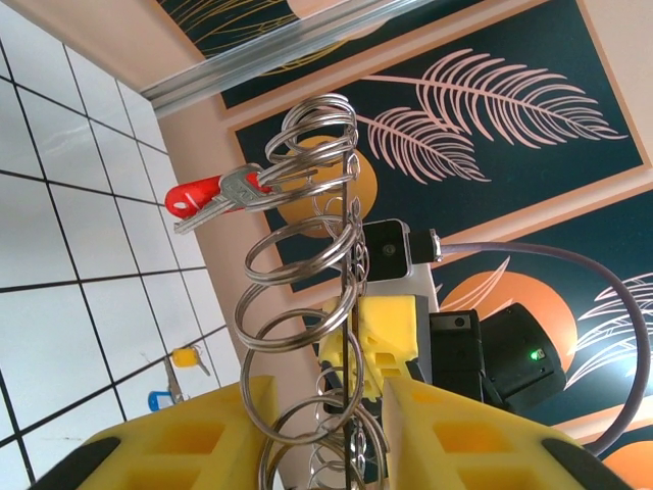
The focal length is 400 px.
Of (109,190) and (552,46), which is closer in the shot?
(109,190)

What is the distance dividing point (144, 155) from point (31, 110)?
0.650 feet

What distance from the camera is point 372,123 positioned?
698 mm

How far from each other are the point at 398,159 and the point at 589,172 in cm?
30.8

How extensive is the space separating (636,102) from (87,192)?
802 mm

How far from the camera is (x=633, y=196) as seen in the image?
64.0cm

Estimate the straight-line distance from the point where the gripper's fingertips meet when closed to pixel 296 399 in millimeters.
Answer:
649

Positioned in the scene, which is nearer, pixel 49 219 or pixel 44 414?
pixel 44 414

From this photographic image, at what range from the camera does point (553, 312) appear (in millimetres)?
655

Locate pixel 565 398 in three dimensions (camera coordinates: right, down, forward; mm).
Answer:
(392, 246, 650)

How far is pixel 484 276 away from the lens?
0.671 m

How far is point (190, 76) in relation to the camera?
701mm

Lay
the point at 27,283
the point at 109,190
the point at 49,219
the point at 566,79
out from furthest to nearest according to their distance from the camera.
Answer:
the point at 566,79 > the point at 109,190 > the point at 49,219 > the point at 27,283

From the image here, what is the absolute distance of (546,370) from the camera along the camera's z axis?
28.9 cm

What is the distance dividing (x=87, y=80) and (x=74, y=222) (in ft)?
0.742

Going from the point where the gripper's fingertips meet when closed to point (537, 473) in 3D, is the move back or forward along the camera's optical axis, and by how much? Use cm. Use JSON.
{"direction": "back", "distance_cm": 3.7}

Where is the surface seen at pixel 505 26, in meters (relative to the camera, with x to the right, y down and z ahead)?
(0.303, -0.370, 0.669)

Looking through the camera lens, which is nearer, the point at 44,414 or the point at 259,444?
the point at 259,444

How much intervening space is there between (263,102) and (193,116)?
132mm

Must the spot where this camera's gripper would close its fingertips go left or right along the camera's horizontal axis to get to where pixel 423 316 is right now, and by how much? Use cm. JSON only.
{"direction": "right", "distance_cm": 5.3}

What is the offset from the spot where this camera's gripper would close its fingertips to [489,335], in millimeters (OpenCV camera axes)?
(123, 32, 209)

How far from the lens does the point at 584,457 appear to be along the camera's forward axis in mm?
59

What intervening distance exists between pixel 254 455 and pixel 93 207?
44.0 cm

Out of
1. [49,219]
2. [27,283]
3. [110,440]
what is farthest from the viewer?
[49,219]

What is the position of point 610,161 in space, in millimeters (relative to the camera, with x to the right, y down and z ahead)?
(462, -138, 645)

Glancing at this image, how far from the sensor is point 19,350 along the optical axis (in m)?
0.289

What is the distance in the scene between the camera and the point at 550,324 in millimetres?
655
